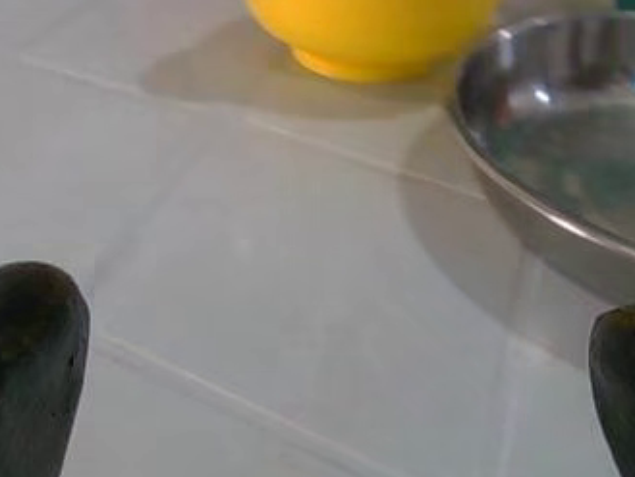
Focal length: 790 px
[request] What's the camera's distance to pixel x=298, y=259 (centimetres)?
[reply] Approximately 22.3 centimetres.
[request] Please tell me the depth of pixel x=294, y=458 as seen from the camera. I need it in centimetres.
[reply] Maybe 16.8 centimetres.
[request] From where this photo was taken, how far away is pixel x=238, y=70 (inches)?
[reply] Approximately 12.3 inches.
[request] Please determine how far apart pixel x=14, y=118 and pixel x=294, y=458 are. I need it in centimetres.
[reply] Best guess: 17.8 centimetres.
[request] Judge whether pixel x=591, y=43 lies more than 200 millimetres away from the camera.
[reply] Yep
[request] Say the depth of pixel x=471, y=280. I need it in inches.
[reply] It's roughly 8.6 inches from the lens.
